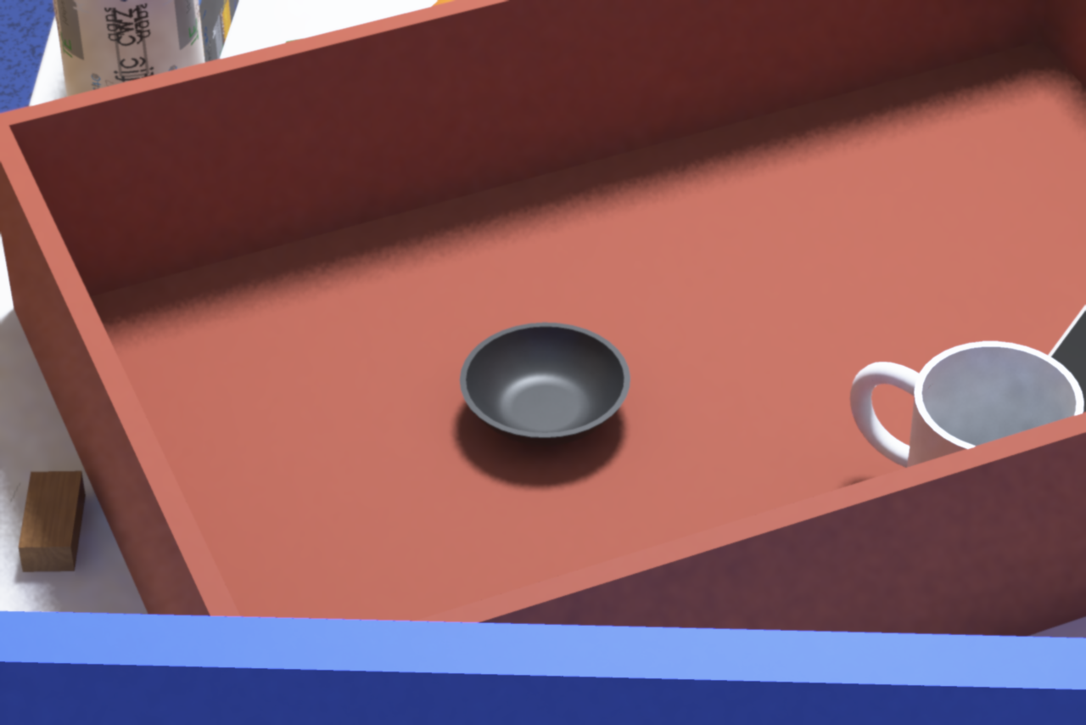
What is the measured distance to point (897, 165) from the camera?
156.7 cm

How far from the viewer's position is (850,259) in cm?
151.0

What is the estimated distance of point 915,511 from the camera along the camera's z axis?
48.43 inches

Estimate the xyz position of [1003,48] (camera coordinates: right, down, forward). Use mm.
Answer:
(256, -175, 1642)

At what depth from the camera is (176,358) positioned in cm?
145.8

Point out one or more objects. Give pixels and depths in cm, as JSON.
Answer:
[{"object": "block", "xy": [52, 521], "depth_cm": 135.5}]

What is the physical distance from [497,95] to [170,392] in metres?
0.233

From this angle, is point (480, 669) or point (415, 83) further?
point (415, 83)

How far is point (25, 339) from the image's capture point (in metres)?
1.475

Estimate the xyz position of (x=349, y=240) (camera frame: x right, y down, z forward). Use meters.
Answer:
(-0.100, -0.063, 1.525)

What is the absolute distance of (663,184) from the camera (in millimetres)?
1557

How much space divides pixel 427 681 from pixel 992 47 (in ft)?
2.869

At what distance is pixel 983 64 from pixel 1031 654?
824mm

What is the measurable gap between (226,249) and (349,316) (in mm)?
79

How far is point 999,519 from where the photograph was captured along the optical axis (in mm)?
1256

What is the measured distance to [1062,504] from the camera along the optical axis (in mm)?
1268

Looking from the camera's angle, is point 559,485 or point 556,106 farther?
point 556,106

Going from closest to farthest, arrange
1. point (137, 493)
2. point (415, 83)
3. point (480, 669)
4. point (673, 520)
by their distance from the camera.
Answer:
point (480, 669) < point (137, 493) < point (673, 520) < point (415, 83)
